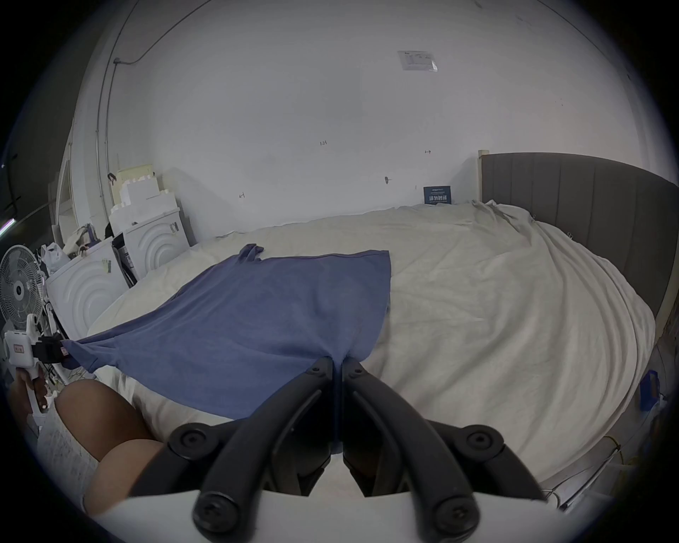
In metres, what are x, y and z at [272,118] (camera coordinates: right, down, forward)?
(-0.425, -0.971, 0.984)

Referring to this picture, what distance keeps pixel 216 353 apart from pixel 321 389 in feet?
0.897

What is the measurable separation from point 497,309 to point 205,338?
1.681 feet

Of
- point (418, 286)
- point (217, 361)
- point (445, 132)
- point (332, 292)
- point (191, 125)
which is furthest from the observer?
point (191, 125)

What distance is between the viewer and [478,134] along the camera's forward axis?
0.846 m

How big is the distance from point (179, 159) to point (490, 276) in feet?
6.759

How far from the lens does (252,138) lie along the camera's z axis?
1053 mm

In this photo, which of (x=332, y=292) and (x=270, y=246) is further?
(x=270, y=246)

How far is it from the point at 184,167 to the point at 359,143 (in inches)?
55.25

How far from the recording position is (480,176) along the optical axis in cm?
91.3

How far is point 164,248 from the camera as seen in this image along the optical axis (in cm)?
109.1

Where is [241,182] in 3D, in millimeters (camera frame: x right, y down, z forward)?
(-686, -619, 1203)

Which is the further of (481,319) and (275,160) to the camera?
(275,160)

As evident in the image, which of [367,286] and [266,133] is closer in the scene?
[367,286]

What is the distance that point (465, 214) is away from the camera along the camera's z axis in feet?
2.338

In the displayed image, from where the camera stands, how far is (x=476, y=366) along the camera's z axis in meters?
0.198

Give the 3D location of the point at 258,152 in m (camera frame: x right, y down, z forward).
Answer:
(-0.532, -0.781, 1.097)

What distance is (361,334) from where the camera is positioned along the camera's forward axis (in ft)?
0.810

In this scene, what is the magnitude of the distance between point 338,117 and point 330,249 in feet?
2.940

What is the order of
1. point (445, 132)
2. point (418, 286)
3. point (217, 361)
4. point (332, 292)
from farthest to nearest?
point (445, 132) → point (418, 286) → point (332, 292) → point (217, 361)

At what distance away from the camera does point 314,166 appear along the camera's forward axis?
1.109 m

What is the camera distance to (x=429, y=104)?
83.1 centimetres

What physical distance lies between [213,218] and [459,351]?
5.546 feet
